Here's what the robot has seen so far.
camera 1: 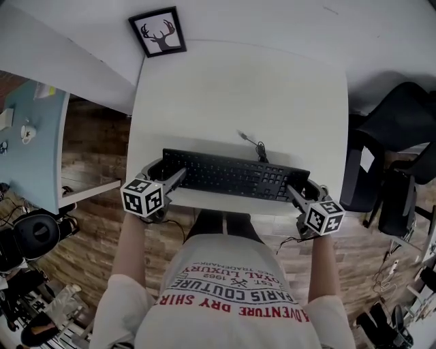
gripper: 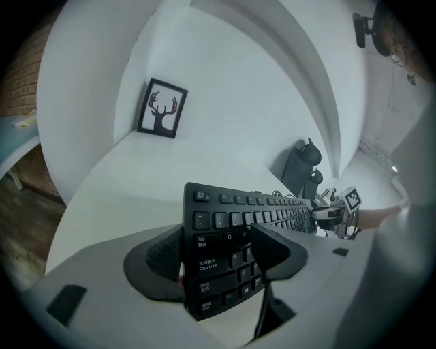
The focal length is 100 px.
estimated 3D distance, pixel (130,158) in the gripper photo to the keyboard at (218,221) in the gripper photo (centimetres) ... 24.8
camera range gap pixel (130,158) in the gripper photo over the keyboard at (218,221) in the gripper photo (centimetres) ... 10.2
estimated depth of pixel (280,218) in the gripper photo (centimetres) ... 13.6
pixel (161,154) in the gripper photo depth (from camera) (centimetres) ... 27.0
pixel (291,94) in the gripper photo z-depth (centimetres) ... 45.9
